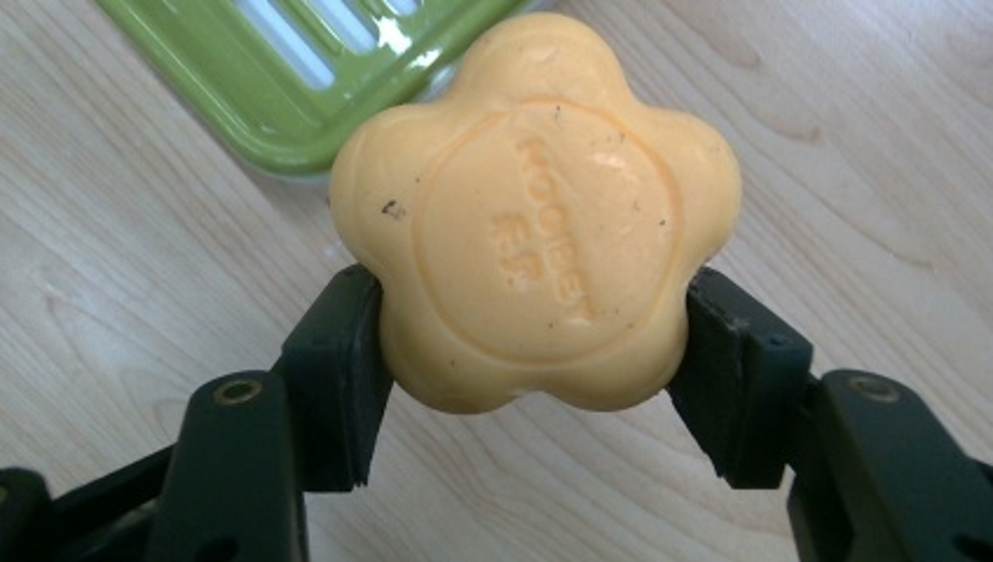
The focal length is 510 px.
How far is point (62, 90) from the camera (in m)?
0.156
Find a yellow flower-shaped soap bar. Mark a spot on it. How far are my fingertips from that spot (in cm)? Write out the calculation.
Where the fingertips would meet: at (535, 310), depth ≈ 11.2 cm
Yellow flower-shaped soap bar: at (532, 223), depth ≈ 6.6 cm
Forward = object depth - fingertip depth = 6.6 - 11.2 = -4.6 cm
Right of the fingertips ≈ -0.4 cm
Down from the fingertips ≈ -1.4 cm
Straight-line distance = sqrt(forward^2 + right^2 + down^2) = sqrt((-4.6)^2 + (-0.4)^2 + (-1.4)^2) = 4.8 cm
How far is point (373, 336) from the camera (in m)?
0.078
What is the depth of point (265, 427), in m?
0.060
